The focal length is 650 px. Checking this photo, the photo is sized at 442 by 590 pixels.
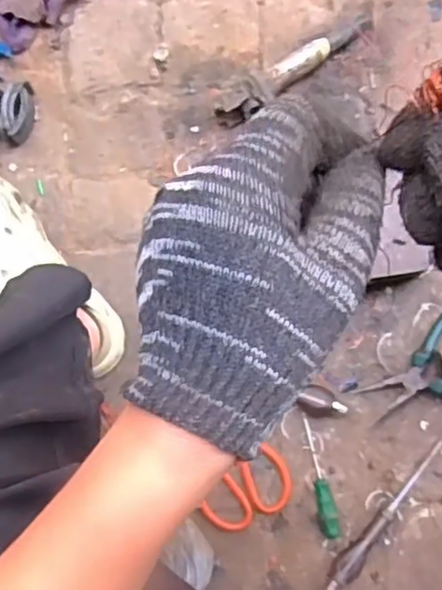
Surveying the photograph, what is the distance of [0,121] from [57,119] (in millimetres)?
66

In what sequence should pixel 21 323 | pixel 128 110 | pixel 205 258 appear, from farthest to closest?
pixel 128 110 > pixel 21 323 > pixel 205 258

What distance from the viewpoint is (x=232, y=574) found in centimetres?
72.8

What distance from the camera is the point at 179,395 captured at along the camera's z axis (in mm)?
221

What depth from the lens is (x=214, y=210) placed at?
8.42 inches

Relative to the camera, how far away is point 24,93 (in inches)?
30.43

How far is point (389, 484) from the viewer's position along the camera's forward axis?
2.404 feet

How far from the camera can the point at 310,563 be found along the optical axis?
73.0 cm

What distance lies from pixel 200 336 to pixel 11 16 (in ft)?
2.278

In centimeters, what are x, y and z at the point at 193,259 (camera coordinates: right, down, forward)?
(-0.9, -1.1, 21.8)

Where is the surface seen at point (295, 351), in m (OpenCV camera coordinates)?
(0.025, 0.020, 0.221)

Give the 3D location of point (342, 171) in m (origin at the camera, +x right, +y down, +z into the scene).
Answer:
(0.043, -0.043, 0.243)

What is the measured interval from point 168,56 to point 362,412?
0.468 m

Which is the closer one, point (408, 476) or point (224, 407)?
point (224, 407)

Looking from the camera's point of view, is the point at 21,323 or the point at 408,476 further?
the point at 408,476

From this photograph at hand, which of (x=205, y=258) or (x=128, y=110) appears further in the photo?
(x=128, y=110)

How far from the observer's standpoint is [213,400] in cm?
21.8

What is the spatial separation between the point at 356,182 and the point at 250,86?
0.542 m

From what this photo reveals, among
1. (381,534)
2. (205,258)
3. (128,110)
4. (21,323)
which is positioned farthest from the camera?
(128,110)

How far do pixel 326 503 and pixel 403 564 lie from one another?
0.370 ft

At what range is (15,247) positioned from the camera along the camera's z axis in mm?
673

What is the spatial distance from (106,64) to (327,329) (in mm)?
659

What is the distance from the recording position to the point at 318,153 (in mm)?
234
